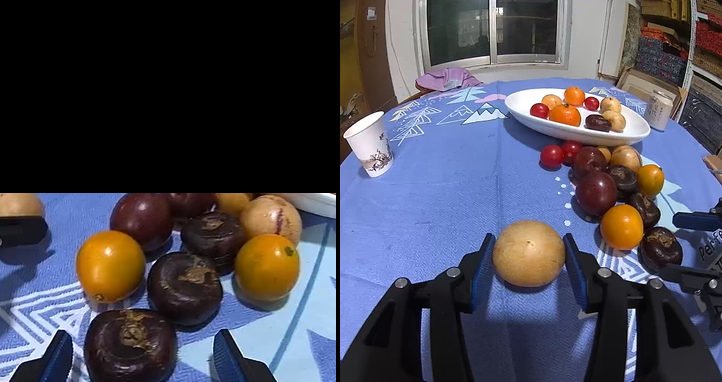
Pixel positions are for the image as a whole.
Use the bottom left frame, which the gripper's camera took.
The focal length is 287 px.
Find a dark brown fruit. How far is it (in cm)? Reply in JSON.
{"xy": [130, 354], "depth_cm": 11.8}
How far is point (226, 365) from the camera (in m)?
0.100
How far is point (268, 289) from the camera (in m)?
0.140
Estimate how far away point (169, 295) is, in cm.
14.1
